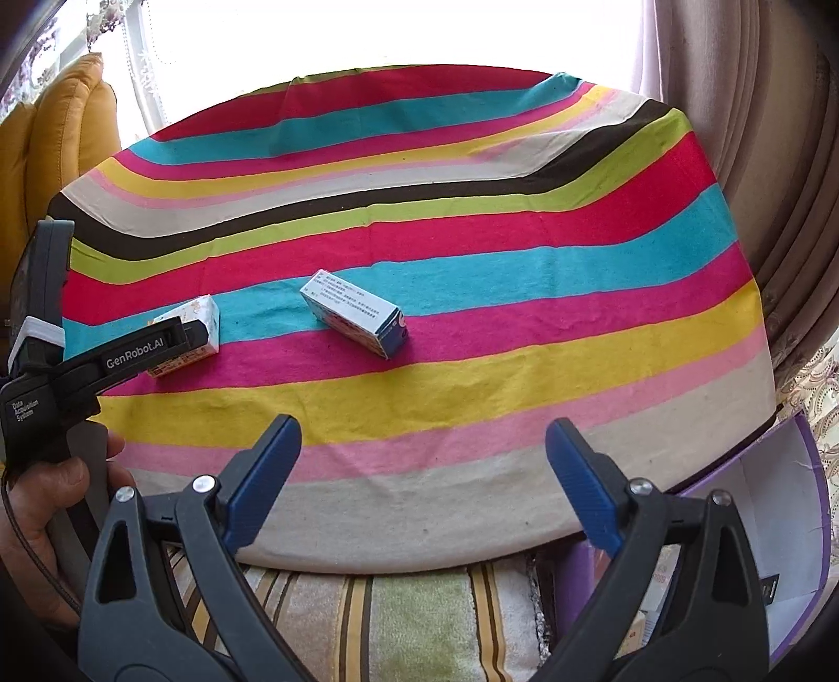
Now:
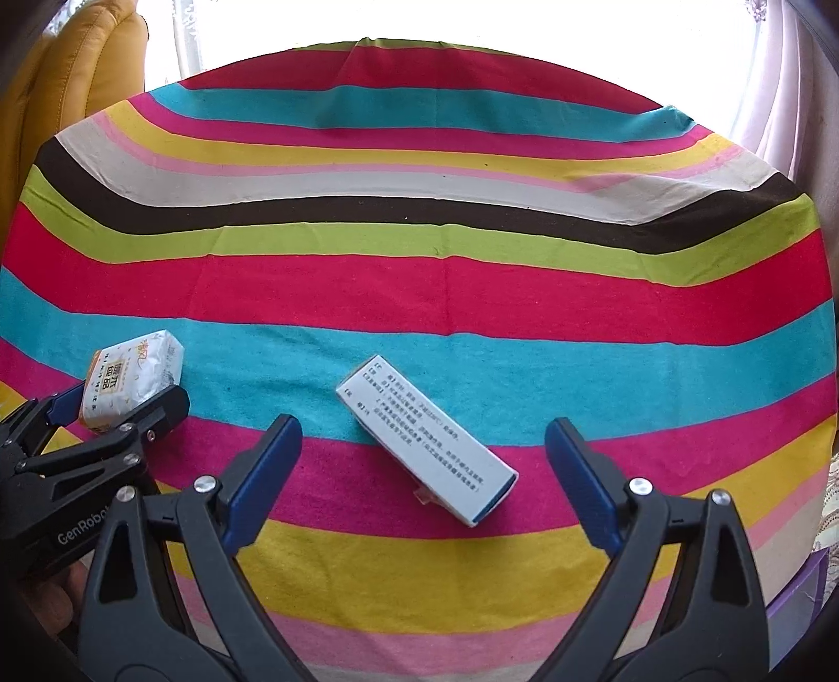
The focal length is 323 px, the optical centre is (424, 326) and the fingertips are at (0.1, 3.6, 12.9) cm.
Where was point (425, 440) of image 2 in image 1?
[347, 300]
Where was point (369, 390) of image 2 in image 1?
[317, 285]
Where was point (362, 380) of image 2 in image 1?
[312, 282]
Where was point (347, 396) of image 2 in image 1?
[305, 291]
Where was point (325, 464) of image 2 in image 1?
[299, 345]
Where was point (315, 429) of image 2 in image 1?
[293, 328]
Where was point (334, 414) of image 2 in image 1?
[304, 318]
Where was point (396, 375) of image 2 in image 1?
[331, 276]
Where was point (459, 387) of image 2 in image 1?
[378, 290]
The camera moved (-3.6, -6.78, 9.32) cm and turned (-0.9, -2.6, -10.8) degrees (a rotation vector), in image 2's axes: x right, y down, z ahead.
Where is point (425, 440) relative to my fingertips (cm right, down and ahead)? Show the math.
Same point in image 1: (347, 300)
Lens distortion: small
Corrected for the turn = (347, 300) rotated by (0.9, 2.6, 10.8) degrees = (369, 283)
Shift in y = 283 − 440 = -157 px
Pixels from centre = 283 − 326 = -43 px
Depth = (focal length × move down − pixels from centre × move ahead) ÷ shift = (323 × (-6.78) − (-43) × 9.32) ÷ (-157) = (-2189.94 − (-400.76)) ÷ (-157) = -1789.18 ÷ (-157) = 11.4 cm
Right of the camera ≈ 0.0 cm
Down from the camera ≈ 4.2 cm
Offset = (right, down, depth) − fingertips = (0.0, 4.2, 11.4) − (0.1, 3.6, 12.9) = (-0.1, 0.6, -1.5) cm
Between the fingers? yes
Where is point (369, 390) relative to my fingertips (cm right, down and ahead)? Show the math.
Same point in image 1: (317, 285)
Lens distortion: small
Corrected for the turn = (317, 285) rotated by (0.9, 2.6, 10.8) degrees = (343, 263)
Shift in y = 263 − 390 = -127 px
Pixels from centre = 263 − 326 = -63 px
Depth = (focal length × move down − pixels from centre × move ahead) ÷ shift = (323 × (-6.78) − (-63) × 9.32) ÷ (-127) = (-2189.94 − (-587.16)) ÷ (-127) = -1602.78 ÷ (-127) = 12.6 cm
Right of the camera = (x − centre x) × depth ÷ focal length = (369 − 424) × 12.6 ÷ 323 = -2.1 cm
Down from the camera = (y − centre y) × depth ÷ focal length = (390 − 326) × 12.6 ÷ 323 = 2.5 cm
Offset = (right, down, depth) − fingertips = (-2.1, 2.5, 12.6) − (0.1, 3.6, 12.9) = (-2.2, -1.1, -0.3) cm
Between the fingers? maybe
